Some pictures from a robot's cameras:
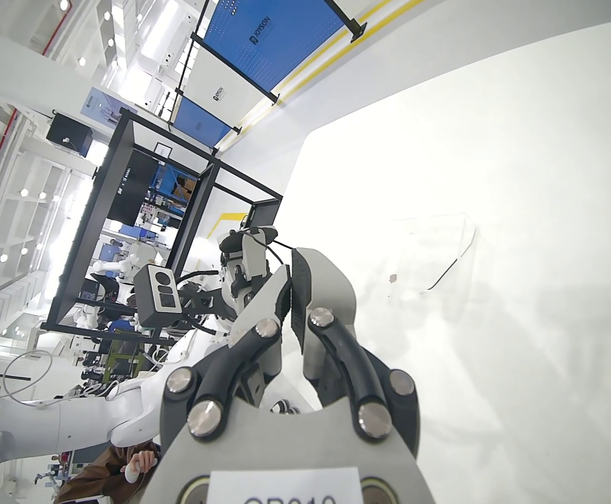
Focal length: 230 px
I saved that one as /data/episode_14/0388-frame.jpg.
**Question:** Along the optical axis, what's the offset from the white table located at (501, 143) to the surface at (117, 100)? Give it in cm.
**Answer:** 241.5

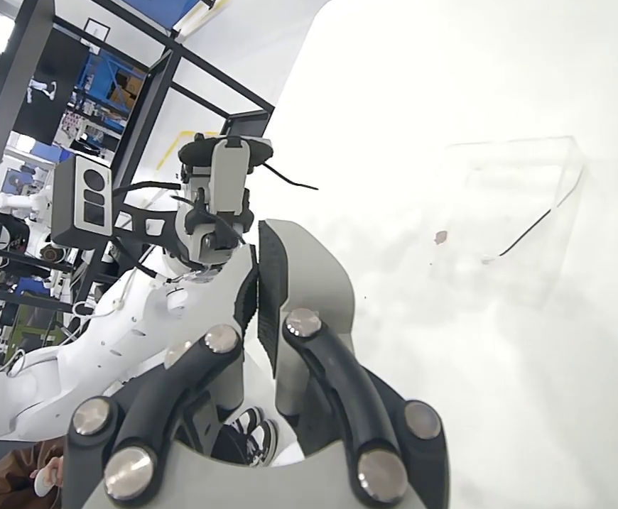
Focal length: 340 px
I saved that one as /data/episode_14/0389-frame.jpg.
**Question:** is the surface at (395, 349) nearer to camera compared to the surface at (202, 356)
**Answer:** No.

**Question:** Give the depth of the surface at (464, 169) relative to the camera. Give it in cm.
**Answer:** 33.3

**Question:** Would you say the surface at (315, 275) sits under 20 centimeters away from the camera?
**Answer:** Yes.

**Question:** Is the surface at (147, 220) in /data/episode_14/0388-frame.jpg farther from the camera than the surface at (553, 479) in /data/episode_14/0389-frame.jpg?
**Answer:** Yes.

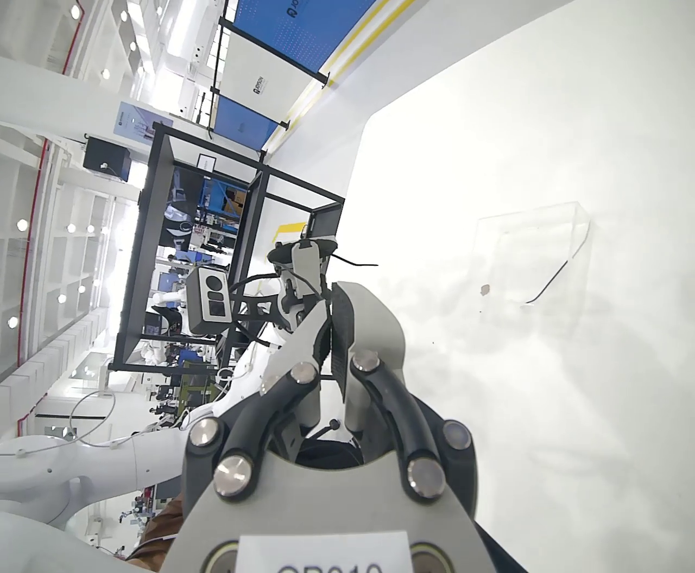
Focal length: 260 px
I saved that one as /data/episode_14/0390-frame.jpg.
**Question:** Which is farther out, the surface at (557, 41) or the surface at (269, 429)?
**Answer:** surface at (557, 41)

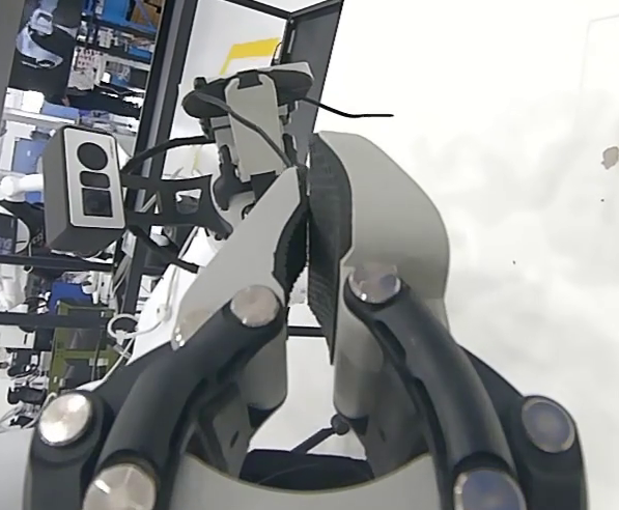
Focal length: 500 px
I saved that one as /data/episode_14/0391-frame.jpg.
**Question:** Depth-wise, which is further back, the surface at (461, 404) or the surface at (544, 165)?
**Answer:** surface at (544, 165)

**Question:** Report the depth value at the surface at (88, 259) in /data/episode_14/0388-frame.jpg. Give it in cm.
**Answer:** 81.6

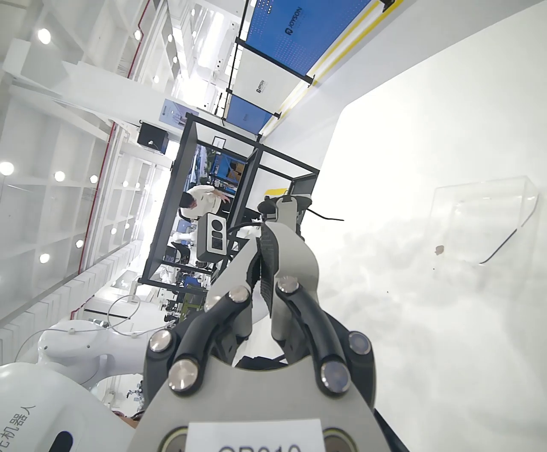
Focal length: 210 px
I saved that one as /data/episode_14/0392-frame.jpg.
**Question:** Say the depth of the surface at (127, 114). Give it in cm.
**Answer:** 301.2

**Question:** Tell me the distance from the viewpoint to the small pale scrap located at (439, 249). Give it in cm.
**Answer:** 27.1

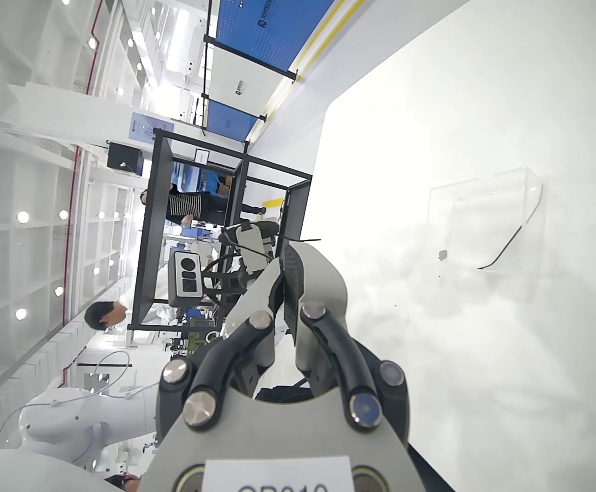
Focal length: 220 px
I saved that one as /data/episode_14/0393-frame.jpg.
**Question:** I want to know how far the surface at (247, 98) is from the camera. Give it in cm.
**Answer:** 324.3

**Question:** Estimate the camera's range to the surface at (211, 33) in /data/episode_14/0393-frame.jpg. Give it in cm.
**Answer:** 231.4

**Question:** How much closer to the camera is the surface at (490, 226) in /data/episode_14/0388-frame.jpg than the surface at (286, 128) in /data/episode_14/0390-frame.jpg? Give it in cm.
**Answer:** 333.2

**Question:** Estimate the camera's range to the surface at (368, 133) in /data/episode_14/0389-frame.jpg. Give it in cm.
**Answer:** 43.8

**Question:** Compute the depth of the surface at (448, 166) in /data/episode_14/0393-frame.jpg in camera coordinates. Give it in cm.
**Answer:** 28.5

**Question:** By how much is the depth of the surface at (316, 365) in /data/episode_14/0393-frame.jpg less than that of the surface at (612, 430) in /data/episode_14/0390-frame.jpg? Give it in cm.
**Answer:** 10.6

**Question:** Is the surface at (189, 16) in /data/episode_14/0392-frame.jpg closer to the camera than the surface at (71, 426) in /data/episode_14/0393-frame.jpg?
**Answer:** No.

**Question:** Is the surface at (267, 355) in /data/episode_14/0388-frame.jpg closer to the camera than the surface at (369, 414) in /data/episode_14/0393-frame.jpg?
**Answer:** No.

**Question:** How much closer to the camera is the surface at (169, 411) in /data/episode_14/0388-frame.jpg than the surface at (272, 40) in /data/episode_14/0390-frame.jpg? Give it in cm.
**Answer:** 226.9

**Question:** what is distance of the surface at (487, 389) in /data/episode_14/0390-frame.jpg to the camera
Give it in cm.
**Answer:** 28.6

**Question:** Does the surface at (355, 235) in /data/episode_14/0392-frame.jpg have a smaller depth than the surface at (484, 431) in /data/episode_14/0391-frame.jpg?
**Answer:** No.

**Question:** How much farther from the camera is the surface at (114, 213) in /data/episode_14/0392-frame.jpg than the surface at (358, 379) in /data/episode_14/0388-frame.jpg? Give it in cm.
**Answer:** 428.5

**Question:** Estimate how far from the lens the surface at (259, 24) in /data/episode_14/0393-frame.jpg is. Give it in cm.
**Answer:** 216.1

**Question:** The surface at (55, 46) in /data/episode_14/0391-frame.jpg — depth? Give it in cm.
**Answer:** 286.3

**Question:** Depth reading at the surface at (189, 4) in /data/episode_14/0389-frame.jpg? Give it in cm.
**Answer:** 313.1

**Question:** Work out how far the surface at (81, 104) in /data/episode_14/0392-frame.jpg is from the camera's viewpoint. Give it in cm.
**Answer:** 275.6

